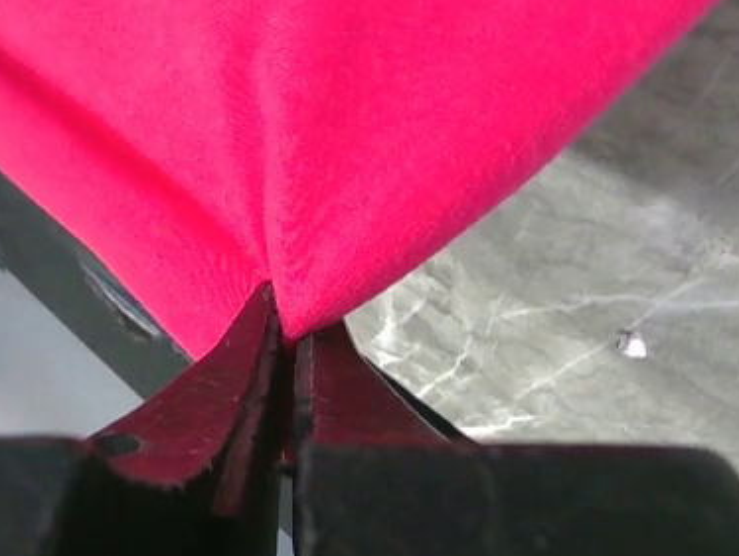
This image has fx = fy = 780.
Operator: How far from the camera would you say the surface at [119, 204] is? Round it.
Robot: 17 centimeters
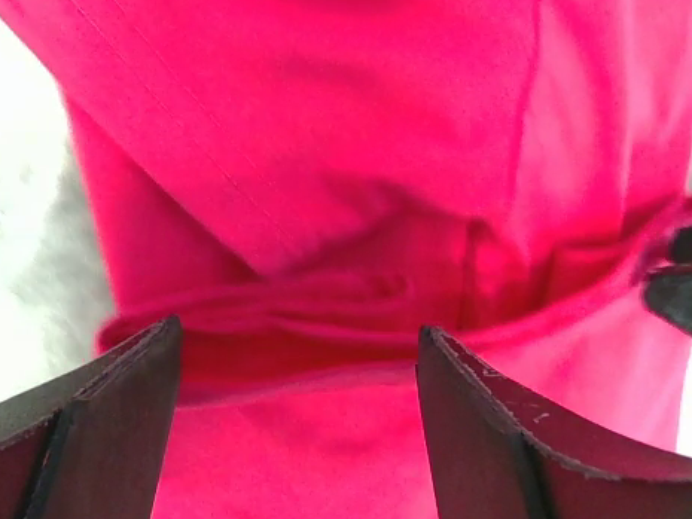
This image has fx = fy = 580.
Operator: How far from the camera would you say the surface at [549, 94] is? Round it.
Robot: 17 centimeters
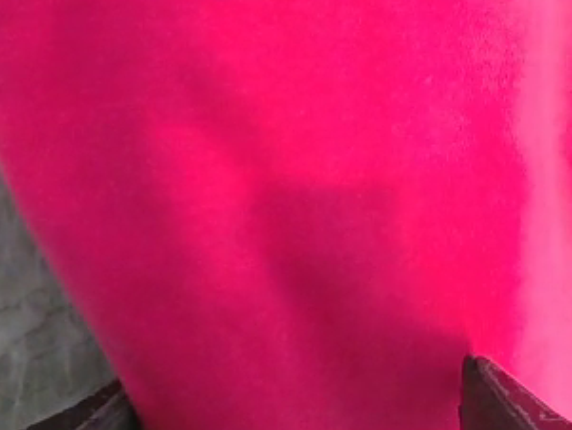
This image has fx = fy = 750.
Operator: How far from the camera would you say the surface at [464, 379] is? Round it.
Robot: 15 centimeters
